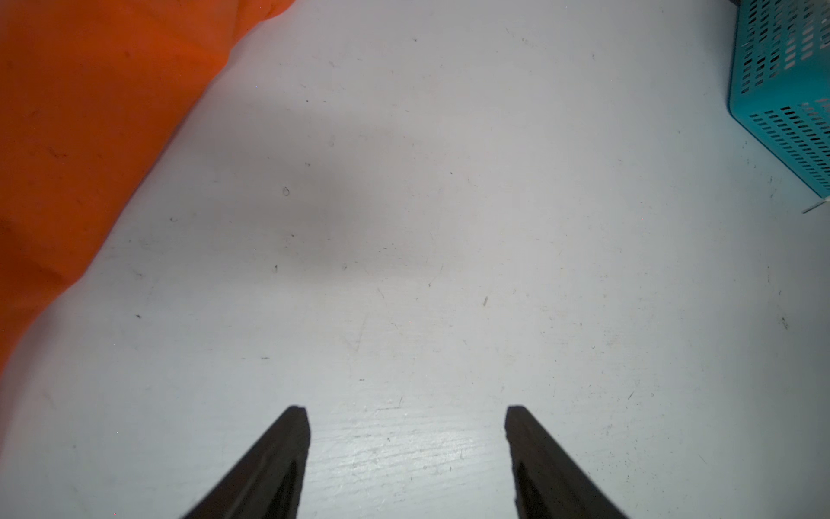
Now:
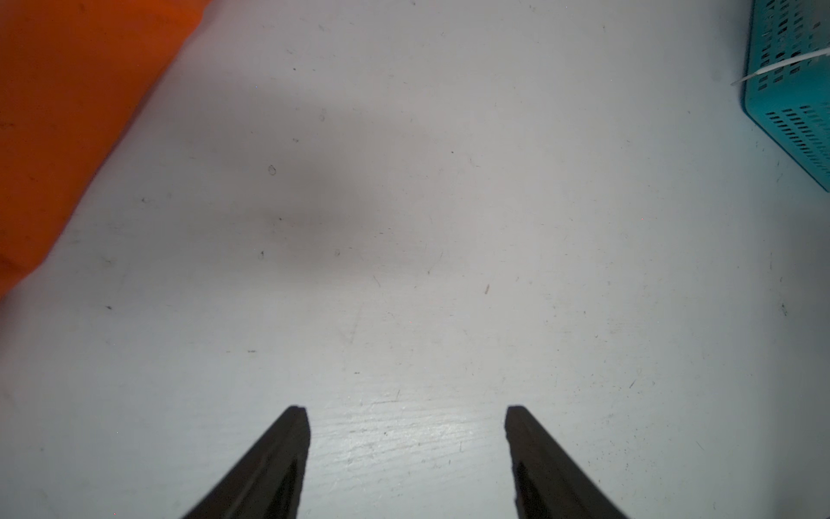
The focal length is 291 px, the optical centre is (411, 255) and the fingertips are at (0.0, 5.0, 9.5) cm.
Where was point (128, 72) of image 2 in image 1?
[163, 108]
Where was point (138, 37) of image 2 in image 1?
[173, 78]
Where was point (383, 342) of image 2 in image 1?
[386, 351]
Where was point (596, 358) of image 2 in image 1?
[593, 369]
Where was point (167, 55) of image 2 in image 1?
[196, 92]
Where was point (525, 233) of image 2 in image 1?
[522, 247]
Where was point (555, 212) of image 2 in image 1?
[550, 226]
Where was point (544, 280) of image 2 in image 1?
[541, 292]
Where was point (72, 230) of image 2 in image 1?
[109, 246]
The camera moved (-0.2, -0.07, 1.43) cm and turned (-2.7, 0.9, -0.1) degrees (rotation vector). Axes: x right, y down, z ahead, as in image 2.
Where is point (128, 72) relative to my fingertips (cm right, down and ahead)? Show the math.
In image 1: (163, 108)
Lens distortion: small
With the camera's turn undone = (163, 108) rotated by (2.7, -0.9, 0.1) degrees = (149, 88)
Parallax in x = 149 - 128 = 21 px
Pixels from centre = 149 - 411 = -262 px
Depth = (focal length * move right - pixels from centre * move ahead) / parallax = (291 * (-0.2) - (-262) * 1.43) / 21 = (-58.2 - (-374.66)) / 21 = 316.46 / 21 = 15.1 cm
Right of the camera: about -14.8 cm
Down from the camera: about -8.9 cm
Offset = (right, down, depth) - fingertips = (-14.8, -8.9, 15.1) - (0.0, 5.0, 9.5) = (-14.8, -13.9, 5.6) cm
Would the fingertips close on that exact spot? no
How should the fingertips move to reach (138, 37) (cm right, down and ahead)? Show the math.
In image 1: (173, 78)
Lens distortion: small, but non-square pixels can throw off triangulation
Depth by eye: about 14.6 cm
Right of the camera: about -13.8 cm
Down from the camera: about -10.3 cm
Offset = (right, down, depth) - fingertips = (-13.8, -10.3, 14.6) - (0.0, 5.0, 9.5) = (-13.8, -15.3, 5.1) cm
Would the fingertips close on that exact spot? no
